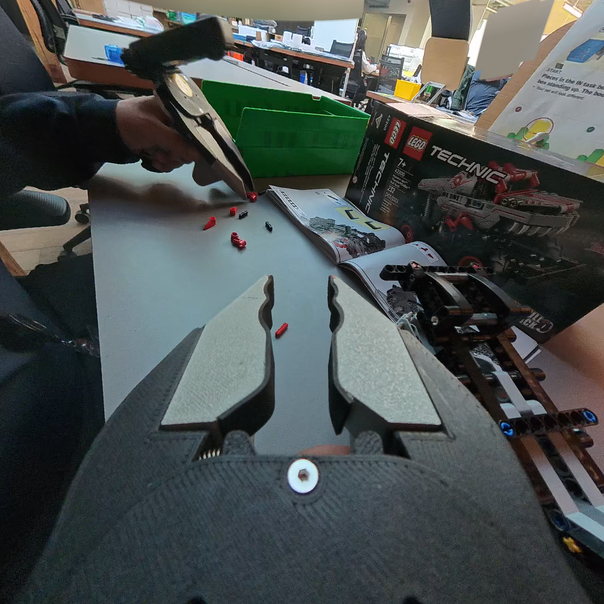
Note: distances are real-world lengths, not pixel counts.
Prompt: From pixel (x=297, y=213), how far is pixel (x=583, y=457)?
Response: About 13.6 inches

Prompt: What distance separates pixel (x=97, y=287) from the camera?
Response: About 8.8 inches

Prompt: Checking: how far is pixel (x=237, y=377) from my camera right now?
Response: About 2.9 inches

Prompt: Is the camera closer to pixel (x=297, y=213) than to pixel (x=346, y=272)? Yes or no?
Response: No

Prompt: If you measured from the camera, how much farther would pixel (x=415, y=39) be than pixel (x=70, y=115)?
Response: About 177.3 inches

Prompt: Find the distance between pixel (x=583, y=457) and the camera.
Response: About 4.4 inches

